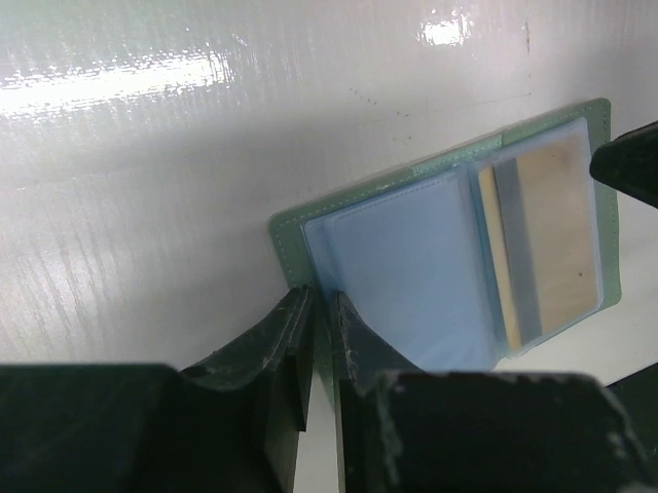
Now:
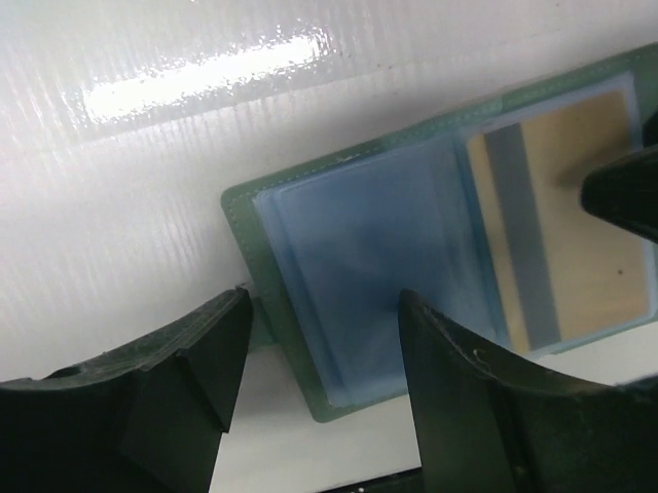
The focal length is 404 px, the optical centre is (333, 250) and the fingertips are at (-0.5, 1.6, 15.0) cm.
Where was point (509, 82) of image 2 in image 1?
[504, 125]
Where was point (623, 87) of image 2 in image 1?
[581, 131]
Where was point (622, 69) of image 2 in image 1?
[579, 116]
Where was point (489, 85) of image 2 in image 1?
[491, 127]
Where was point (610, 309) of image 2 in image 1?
[573, 305]
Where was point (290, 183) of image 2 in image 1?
[339, 211]
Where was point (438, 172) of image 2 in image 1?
[457, 199]
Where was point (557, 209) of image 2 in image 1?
[541, 228]
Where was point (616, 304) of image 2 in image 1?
[577, 300]
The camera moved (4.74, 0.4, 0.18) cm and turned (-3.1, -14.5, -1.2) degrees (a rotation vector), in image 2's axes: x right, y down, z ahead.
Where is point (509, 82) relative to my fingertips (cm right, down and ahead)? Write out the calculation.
In image 1: (504, 125)
Lens distortion: small
Corrected for the turn = (504, 125) rotated by (3.1, 14.5, 1.2) degrees = (651, 83)
Disparity in x = 651 - 509 = 142 px
Pixels from centre = 651 - 333 = 318 px
Depth = (focal length × move right - pixels from centre × move ahead) / disparity = (404 × 4.74 - 318 × 0.18) / 142 = (1914.96 - 57.24) / 142 = 1857.72 / 142 = 13.1 cm
Right of the camera = (x - centre x) × depth / focal length = (509 - 333) × 13.1 / 404 = 5.7 cm
Down from the camera = (y - centre y) × depth / focal length = (82 - 250) × 13.1 / 404 = -5.4 cm
Offset = (right, down, depth) - fingertips = (5.7, -5.4, 13.1) - (-0.5, 1.6, 15.0) = (6.2, -7.0, -1.9) cm
Is that point where the fingertips would close? no
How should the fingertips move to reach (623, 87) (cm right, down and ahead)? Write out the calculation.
In image 1: (581, 131)
Lens distortion: small
Corrected for the turn = (581, 131) rotated by (3.1, 14.5, 1.2) degrees = (763, 84)
Disparity in x = 763 - 623 = 140 px
Pixels from centre = 763 - 333 = 430 px
Depth = (focal length × move right - pixels from centre × move ahead) / disparity = (404 × 4.74 - 430 × 0.18) / 140 = (1914.96 - 77.4) / 140 = 1837.56 / 140 = 13.1 cm
Right of the camera ≈ 9.6 cm
Down from the camera ≈ -5.4 cm
Offset = (right, down, depth) - fingertips = (9.6, -5.4, 13.1) - (-0.5, 1.6, 15.0) = (10.1, -7.0, -1.9) cm
Is that point where the fingertips would close? no
